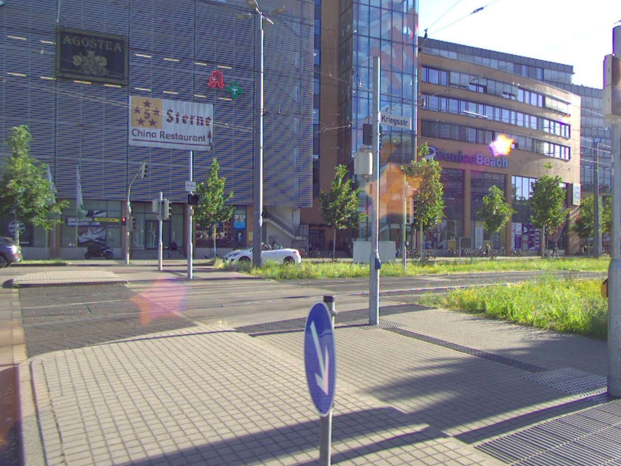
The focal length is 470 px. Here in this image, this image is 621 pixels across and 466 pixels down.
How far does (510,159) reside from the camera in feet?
208

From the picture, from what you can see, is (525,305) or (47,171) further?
(47,171)

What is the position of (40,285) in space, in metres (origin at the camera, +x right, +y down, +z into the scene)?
(-7.86, 1.47, 13.59)

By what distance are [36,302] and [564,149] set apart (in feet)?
253

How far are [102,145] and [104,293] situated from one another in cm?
2968

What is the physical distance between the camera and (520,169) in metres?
64.7

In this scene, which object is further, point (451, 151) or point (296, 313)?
point (451, 151)

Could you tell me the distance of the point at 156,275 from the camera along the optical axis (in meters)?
16.6

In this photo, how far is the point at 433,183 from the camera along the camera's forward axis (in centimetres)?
2703

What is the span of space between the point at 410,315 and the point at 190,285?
7.92 metres

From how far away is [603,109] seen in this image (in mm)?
4459

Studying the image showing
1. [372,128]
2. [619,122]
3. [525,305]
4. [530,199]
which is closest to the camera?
[619,122]

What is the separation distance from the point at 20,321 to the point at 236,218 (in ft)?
115

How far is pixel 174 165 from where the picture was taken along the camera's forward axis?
1579 inches

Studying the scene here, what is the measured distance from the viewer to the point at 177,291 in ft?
41.3

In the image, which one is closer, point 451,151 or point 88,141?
point 88,141

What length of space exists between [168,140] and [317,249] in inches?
703

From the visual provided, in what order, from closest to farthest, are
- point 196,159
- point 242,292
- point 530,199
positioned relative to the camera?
point 242,292, point 530,199, point 196,159

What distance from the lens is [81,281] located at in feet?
47.1

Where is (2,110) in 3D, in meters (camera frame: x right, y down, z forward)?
(-23.49, -8.98, 35.52)

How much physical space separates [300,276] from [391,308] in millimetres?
8547

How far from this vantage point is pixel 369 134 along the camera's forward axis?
811cm

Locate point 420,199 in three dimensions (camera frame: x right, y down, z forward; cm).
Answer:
(647, -191, 2783)
